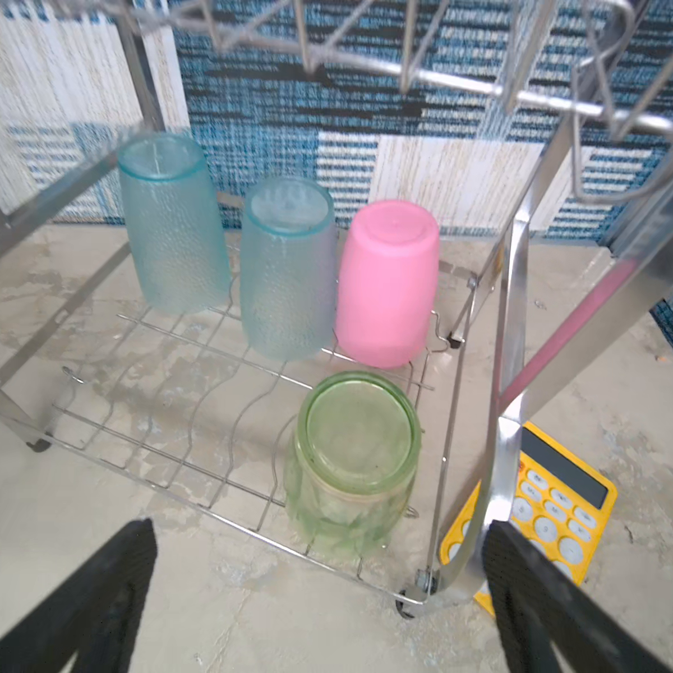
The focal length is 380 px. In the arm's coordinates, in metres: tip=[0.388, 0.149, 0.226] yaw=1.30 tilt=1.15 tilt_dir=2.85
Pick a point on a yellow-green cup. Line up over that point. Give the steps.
Yellow-green cup: pixel (351, 466)
Going straight down, the gripper lands at: (302, 620)
Offset right in the image ≈ 0.020 m
Offset up in the image ≈ 0.045 m
Image right, in the arm's axes = (cos(yaw), sin(yaw)) = (cos(1.30), sin(1.30)) = (0.267, 0.964)
Image up, in the arm's axes = (-sin(yaw), cos(yaw)) = (-0.964, 0.267)
Move = offset right · image right + offset up · image up = 0.020 · (0.267, 0.964) + 0.045 · (-0.964, 0.267) = (-0.038, 0.031) m
Goal = tip + move = (0.388, 0.149) + (-0.038, 0.031) = (0.350, 0.180) m
Distance to move = √((-0.038)² + 0.031²) = 0.049 m
Lined up before moving (within 0.02 m)? 0.049 ≥ 0.02, so no
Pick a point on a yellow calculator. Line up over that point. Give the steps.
Yellow calculator: pixel (555, 495)
Going straight down, the gripper lands at: (302, 620)
Offset right in the image ≈ 0.198 m
Offset up in the image ≈ 0.073 m
Image right, in the arm's axes = (cos(yaw), sin(yaw)) = (cos(1.30), sin(1.30)) = (0.267, 0.964)
Image up, in the arm's axes = (-sin(yaw), cos(yaw)) = (-0.964, 0.267)
Move = offset right · image right + offset up · image up = 0.198 · (0.267, 0.964) + 0.073 · (-0.964, 0.267) = (-0.018, 0.210) m
Goal = tip + move = (0.388, 0.149) + (-0.018, 0.210) = (0.370, 0.359) m
Distance to move = √((-0.018)² + 0.210²) = 0.211 m
Lined up before moving (within 0.02 m)? 0.211 ≥ 0.02, so no
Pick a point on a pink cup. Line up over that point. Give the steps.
Pink cup: pixel (387, 285)
Going straight down, the gripper lands at: (302, 620)
Offset right in the image ≈ 0.052 m
Offset up in the image ≈ 0.161 m
Image right, in the arm's axes = (cos(yaw), sin(yaw)) = (cos(1.30), sin(1.30)) = (0.267, 0.964)
Image up, in the arm's axes = (-sin(yaw), cos(yaw)) = (-0.964, 0.267)
Move = offset right · image right + offset up · image up = 0.052 · (0.267, 0.964) + 0.161 · (-0.964, 0.267) = (-0.141, 0.093) m
Goal = tip + move = (0.388, 0.149) + (-0.141, 0.093) = (0.247, 0.242) m
Distance to move = √((-0.141)² + 0.093²) = 0.169 m
Lined up before moving (within 0.02 m)? 0.169 ≥ 0.02, so no
